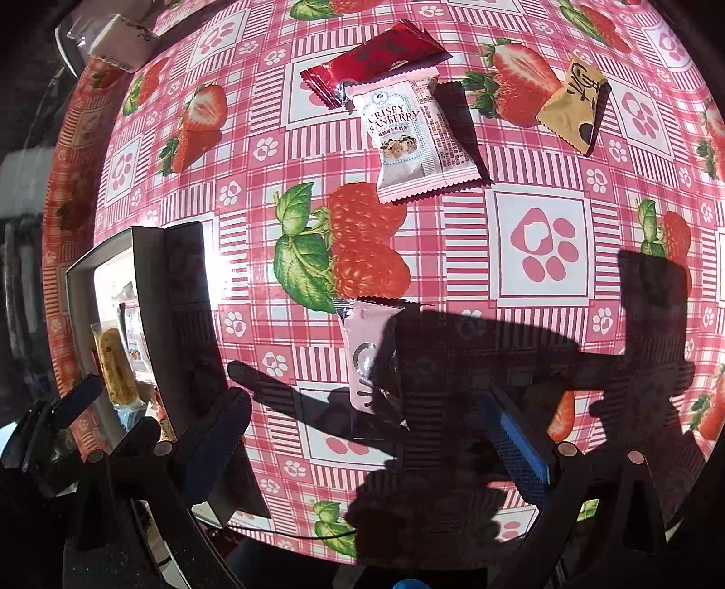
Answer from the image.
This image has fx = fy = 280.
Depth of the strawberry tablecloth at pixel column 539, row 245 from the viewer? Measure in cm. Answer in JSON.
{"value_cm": 14.0}

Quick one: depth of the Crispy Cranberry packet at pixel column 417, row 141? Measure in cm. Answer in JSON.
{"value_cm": 12.8}

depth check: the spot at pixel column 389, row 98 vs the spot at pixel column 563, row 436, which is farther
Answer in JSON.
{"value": "spot at pixel column 563, row 436"}

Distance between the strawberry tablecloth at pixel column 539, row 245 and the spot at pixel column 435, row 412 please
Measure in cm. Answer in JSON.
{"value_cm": 12.3}

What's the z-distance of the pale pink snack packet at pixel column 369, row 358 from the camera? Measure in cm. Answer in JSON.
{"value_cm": 15.4}

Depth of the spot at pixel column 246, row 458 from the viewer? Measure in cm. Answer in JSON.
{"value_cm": 20.6}

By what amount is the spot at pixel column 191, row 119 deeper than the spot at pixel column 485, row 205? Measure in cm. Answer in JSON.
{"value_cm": 2.2}

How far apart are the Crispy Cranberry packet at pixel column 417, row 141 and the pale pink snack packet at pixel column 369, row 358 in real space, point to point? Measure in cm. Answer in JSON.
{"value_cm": 12.2}

